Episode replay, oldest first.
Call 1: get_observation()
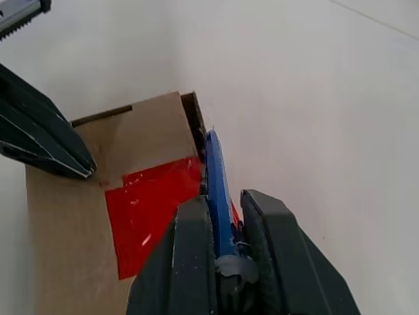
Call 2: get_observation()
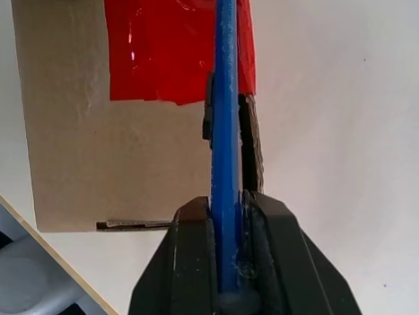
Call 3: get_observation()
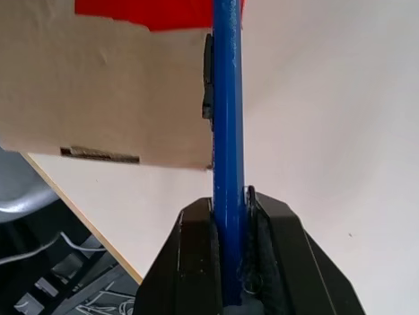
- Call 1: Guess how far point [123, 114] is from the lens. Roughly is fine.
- about 19 cm
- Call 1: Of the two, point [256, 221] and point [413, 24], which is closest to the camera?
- point [256, 221]
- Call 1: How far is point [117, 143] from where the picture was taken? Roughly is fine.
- about 18 cm
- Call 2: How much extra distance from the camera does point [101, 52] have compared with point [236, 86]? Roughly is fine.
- about 5 cm
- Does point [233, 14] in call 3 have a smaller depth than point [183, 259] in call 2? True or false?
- false
